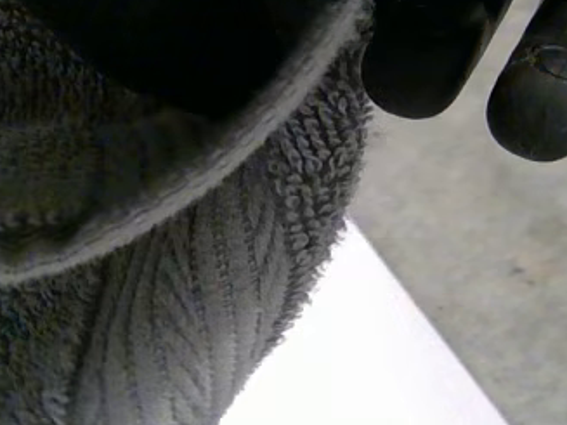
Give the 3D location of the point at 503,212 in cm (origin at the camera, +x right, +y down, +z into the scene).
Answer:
(22.4, 0.0, 68.5)

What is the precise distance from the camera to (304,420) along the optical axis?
416mm

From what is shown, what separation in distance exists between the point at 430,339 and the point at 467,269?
81mm

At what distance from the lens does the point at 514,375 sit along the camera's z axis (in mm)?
712

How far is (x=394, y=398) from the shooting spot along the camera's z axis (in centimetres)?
53.9

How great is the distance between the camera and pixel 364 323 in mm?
585

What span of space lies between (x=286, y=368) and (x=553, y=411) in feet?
1.302

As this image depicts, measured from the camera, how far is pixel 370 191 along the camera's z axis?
72.7 cm

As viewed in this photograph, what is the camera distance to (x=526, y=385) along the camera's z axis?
709mm

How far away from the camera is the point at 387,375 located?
21.75 inches

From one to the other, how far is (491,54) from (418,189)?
0.156 meters

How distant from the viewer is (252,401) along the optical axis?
1.274 feet

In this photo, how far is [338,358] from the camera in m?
0.504

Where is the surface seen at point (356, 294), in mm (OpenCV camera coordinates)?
(66, 72, 615)

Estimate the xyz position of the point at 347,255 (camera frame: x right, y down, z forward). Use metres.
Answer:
(0.063, 0.041, 0.663)
